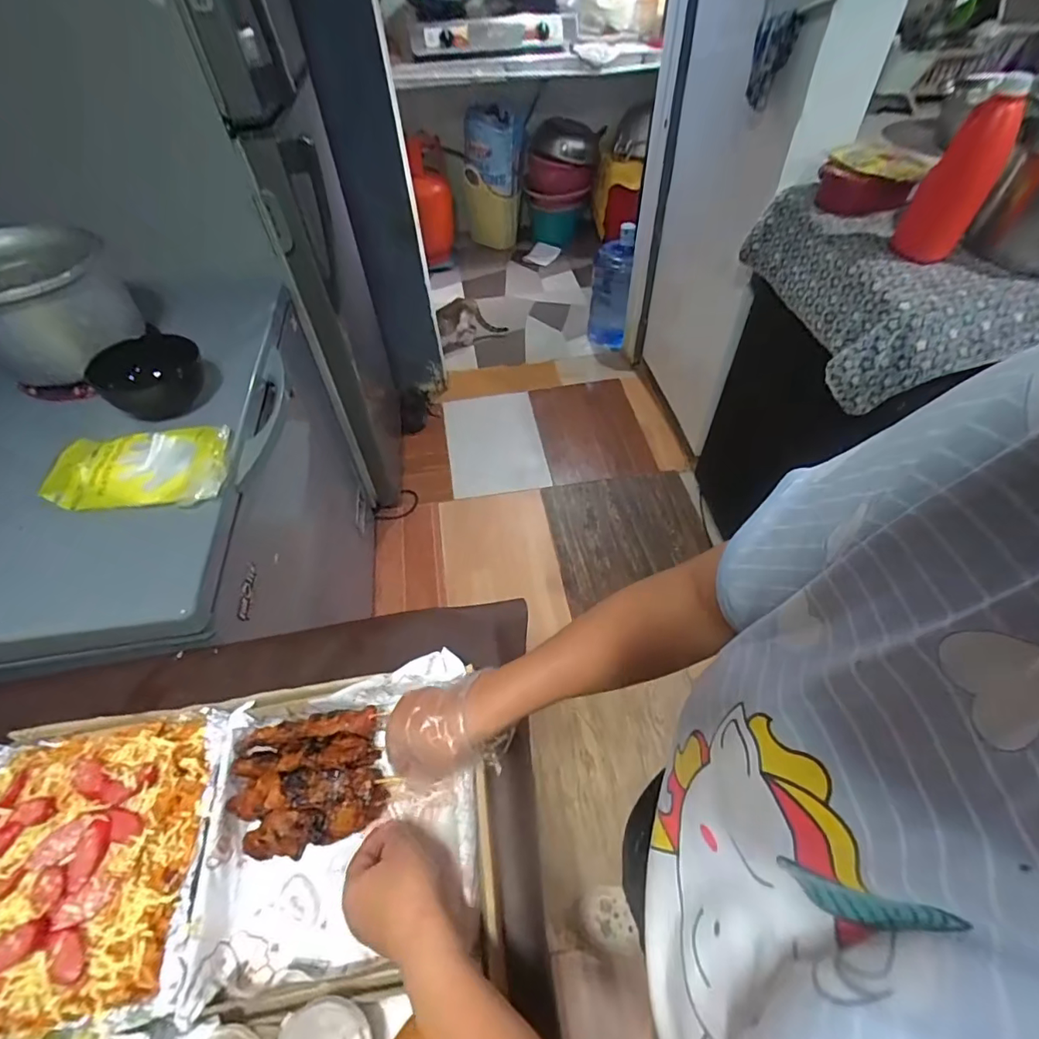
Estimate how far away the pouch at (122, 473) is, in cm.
67.2
